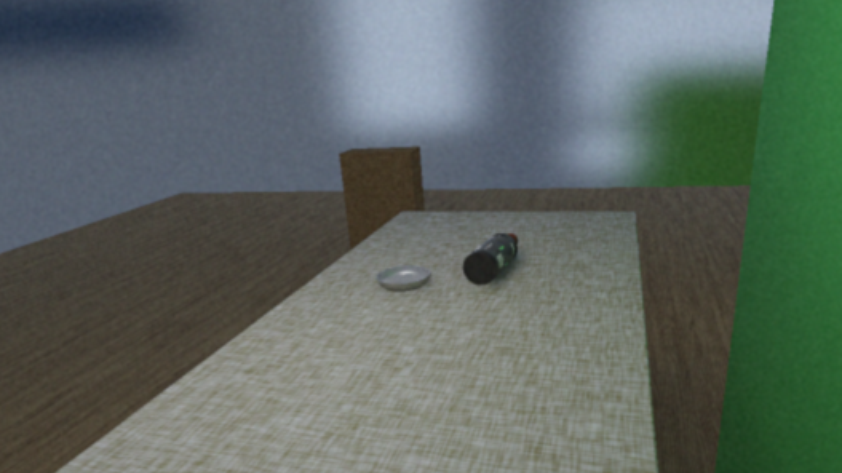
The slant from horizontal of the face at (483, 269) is 90°.
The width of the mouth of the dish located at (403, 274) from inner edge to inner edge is 0.096 meters.
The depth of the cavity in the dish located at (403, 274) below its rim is 0.014 meters.
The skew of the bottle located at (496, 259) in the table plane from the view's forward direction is 28°.
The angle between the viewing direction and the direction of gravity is 74°.
